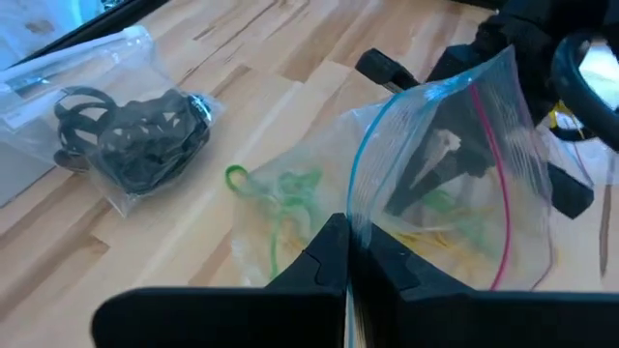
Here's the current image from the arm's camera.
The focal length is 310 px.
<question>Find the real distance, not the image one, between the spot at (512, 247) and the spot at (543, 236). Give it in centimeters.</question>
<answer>3 centimeters</answer>
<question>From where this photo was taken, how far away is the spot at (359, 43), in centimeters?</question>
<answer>41 centimeters</answer>
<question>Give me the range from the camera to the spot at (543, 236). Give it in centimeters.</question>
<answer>26 centimeters</answer>
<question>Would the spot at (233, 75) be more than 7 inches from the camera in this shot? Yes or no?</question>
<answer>Yes</answer>
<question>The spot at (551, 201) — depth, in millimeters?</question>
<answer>191 millimeters</answer>
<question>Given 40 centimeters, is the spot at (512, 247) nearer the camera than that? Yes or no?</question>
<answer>Yes</answer>
